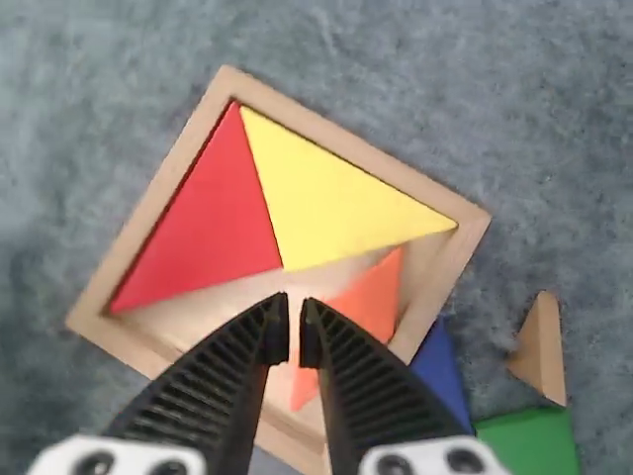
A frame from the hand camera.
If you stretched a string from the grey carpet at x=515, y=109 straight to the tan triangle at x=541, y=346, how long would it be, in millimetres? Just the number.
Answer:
93
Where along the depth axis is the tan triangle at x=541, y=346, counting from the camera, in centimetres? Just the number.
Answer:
16.1
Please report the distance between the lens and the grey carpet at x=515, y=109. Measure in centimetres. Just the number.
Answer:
18.1
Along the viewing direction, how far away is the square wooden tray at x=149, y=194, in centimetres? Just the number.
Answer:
17.7
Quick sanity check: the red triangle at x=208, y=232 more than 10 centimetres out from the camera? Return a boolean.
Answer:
True
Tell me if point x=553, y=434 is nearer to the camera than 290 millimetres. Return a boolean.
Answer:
True
